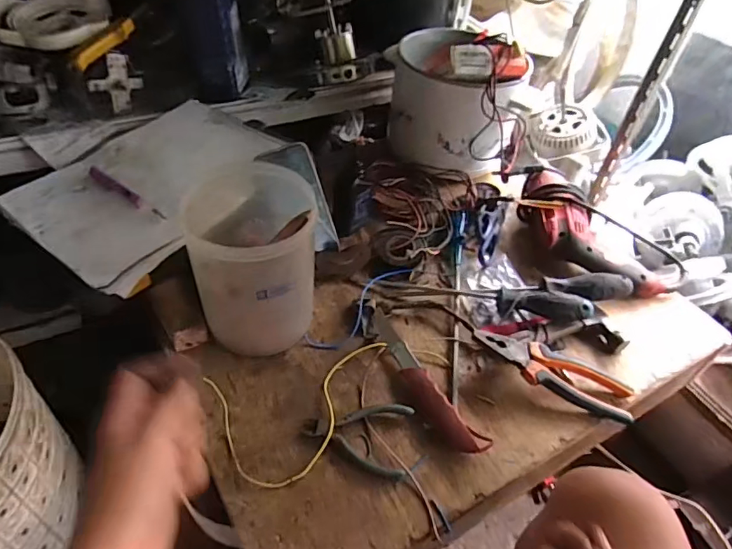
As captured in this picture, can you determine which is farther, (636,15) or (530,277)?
(636,15)

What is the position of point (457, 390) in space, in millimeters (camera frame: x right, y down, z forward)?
(103, 132, 569)

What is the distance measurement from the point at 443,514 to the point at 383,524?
5.8 centimetres

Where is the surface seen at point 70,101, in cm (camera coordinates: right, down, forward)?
(-42.9, -25.0, 72.7)

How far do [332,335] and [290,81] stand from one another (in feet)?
1.688

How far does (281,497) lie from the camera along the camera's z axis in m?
0.475

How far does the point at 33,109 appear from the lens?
663mm

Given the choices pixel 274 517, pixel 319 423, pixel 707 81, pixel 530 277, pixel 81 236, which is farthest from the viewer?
pixel 707 81

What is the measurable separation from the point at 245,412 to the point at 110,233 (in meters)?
0.262

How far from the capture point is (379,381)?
57.3cm

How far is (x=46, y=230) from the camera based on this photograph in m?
0.582

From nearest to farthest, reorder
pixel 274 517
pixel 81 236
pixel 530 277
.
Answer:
pixel 274 517
pixel 81 236
pixel 530 277

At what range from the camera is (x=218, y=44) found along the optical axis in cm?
74.3

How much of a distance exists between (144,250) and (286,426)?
25.1 centimetres

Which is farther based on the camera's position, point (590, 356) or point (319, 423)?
point (590, 356)

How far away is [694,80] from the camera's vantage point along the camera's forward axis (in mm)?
1065

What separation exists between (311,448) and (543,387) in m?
0.268

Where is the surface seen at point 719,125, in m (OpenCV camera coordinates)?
(0.710, -0.299, 1.006)

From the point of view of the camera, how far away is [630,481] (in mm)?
430

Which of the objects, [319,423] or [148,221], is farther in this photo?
[148,221]

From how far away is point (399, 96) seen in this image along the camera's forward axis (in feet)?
2.634

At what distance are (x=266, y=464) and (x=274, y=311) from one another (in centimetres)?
15.2

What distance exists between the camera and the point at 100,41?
68.4 cm
